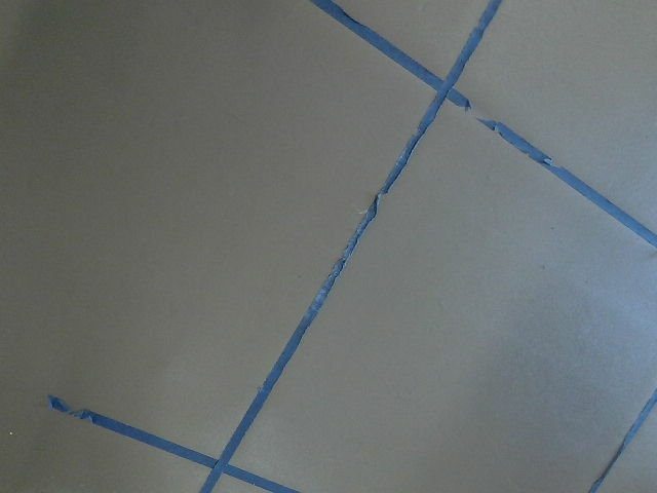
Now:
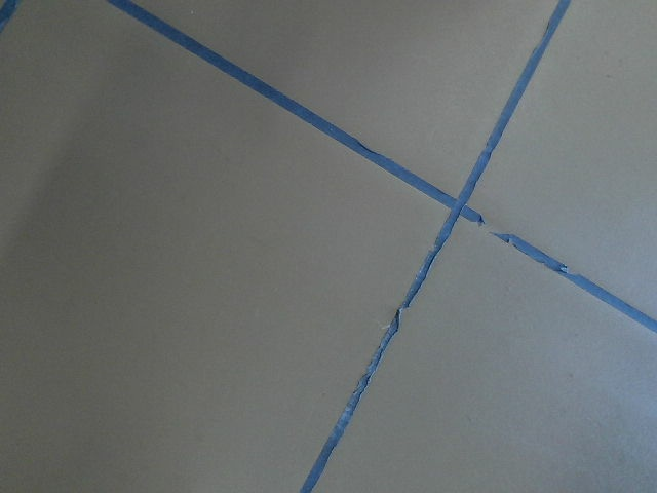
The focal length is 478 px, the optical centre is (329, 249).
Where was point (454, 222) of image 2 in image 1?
[439, 105]
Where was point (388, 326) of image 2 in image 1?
[366, 211]
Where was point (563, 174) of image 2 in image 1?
[557, 58]
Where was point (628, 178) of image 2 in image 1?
[625, 67]
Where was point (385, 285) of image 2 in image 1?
[364, 169]
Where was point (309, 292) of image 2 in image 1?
[286, 173]
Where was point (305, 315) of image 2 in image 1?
[281, 197]
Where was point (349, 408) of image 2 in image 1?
[324, 290]
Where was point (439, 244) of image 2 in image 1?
[423, 129]
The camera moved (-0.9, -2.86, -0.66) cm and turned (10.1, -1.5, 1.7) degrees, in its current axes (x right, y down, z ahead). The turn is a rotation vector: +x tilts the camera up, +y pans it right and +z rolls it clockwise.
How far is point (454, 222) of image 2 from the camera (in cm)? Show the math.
Same point in image 1: (439, 105)
Lens distortion: small
Without the rotation = (439, 105) rotated by (-10.1, 1.5, -1.7) degrees = (445, 189)
Shift in y = 189 - 222 = -33 px
Pixels from centre = 189 - 249 = -60 px
Depth = (focal length × move down - pixels from centre × move ahead) / shift = (478 × (-2.86) - (-60) × (-0.66)) / (-33) = (-1367.08 - 39.6) / (-33) = -1406.68 / (-33) = 42.6 cm
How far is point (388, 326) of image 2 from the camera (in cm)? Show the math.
Same point in image 1: (366, 211)
Lens distortion: small
Without the rotation = (366, 211) rotated by (-10.1, 1.5, -1.7) degrees = (379, 294)
Shift in y = 294 - 326 = -32 px
Pixels from centre = 294 - 249 = 45 px
Depth = (focal length × move down - pixels from centre × move ahead) / shift = (478 × (-2.86) - 45 × (-0.66)) / (-32) = (-1367.08 - (-29.7)) / (-32) = -1337.38 / (-32) = 41.8 cm
